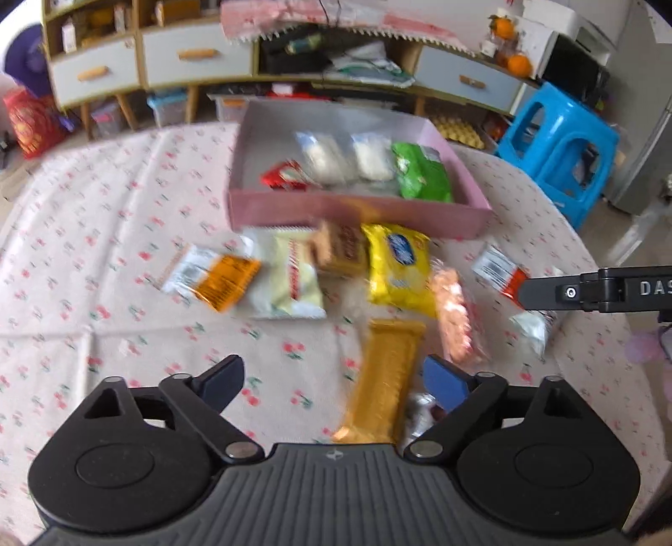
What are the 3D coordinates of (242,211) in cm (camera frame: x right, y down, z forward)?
(-7.3, -5.9, 23.7)

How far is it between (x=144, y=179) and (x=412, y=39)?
955mm

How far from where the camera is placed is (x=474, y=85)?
35.58 inches

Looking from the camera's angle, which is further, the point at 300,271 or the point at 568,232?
the point at 568,232

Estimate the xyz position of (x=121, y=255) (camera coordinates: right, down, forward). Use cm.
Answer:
(-18.3, -2.6, 22.4)

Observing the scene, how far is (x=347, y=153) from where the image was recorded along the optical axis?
35.5 cm

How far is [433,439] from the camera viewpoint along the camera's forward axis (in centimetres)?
6.3

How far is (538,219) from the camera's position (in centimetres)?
36.7

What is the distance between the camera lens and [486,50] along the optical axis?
80.9 centimetres

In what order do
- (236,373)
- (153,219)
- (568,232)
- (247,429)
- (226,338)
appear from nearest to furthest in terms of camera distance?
1. (236,373)
2. (247,429)
3. (226,338)
4. (153,219)
5. (568,232)

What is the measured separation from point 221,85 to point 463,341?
1.063m

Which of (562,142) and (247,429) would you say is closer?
(247,429)

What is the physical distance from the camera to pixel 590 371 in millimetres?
235

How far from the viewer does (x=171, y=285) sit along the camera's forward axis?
0.218 metres

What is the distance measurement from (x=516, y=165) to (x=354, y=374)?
97.7cm

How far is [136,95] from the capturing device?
31.12 inches

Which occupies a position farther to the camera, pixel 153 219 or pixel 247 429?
pixel 153 219

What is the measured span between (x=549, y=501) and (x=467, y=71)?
1235 mm

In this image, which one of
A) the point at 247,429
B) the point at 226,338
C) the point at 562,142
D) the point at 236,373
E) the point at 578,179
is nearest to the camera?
the point at 236,373

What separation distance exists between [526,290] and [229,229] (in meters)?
0.230

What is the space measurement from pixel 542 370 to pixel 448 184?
0.200 metres

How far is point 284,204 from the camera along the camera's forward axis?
0.238 m

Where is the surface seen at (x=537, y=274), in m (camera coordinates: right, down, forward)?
(0.230, -0.012, 0.299)
